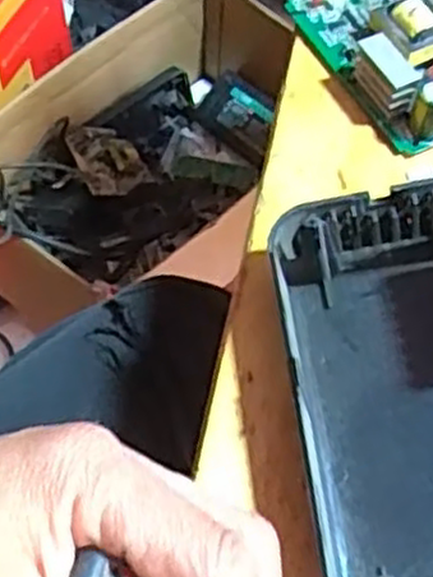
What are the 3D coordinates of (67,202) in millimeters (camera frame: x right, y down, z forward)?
(-163, -94, 942)

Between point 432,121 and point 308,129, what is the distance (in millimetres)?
62

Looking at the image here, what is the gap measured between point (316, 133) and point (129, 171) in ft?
1.916

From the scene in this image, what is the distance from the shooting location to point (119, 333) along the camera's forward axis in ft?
1.627

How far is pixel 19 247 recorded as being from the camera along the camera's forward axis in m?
0.931

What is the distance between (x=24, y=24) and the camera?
3.036ft

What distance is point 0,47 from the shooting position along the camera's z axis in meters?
0.901

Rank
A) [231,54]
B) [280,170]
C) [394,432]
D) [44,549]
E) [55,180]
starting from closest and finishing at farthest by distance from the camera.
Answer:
[44,549] → [394,432] → [280,170] → [55,180] → [231,54]

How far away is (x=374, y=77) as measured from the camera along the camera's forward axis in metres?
0.443

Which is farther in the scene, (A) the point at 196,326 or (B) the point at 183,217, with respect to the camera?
(B) the point at 183,217

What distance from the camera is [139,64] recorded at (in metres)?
1.011

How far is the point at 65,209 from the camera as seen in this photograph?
0.936m

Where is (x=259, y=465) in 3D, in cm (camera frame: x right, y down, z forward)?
(1.7, 7.0, 35.5)

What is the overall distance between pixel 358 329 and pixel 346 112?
0.130 metres

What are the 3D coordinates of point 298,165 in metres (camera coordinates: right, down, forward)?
(0.041, -0.061, 0.429)

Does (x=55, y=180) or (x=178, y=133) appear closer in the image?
(x=55, y=180)

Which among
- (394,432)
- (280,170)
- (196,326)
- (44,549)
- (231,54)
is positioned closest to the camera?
(44,549)

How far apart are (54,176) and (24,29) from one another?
164mm

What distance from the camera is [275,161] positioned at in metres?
0.429

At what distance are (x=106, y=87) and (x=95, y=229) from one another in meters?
0.168

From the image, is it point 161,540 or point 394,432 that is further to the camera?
point 394,432

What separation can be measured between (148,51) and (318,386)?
729 millimetres

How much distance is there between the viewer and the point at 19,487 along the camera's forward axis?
22.3 centimetres
